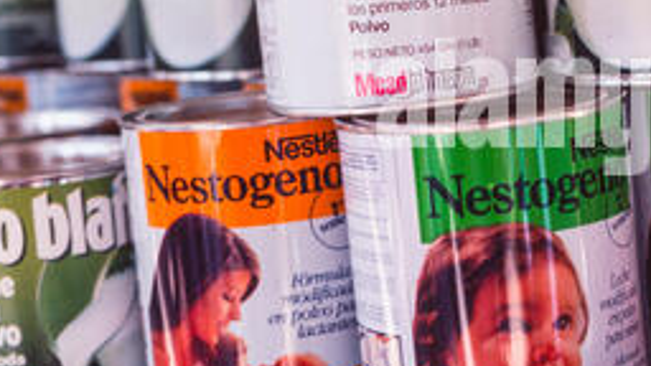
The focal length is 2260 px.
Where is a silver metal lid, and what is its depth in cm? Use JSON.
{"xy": [492, 108], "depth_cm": 78.1}
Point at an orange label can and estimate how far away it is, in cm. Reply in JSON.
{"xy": [245, 280], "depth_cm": 81.2}
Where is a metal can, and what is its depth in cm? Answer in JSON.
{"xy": [497, 293], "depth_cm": 75.8}
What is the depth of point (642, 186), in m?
0.811
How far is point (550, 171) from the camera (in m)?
0.759
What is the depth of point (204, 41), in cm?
93.7
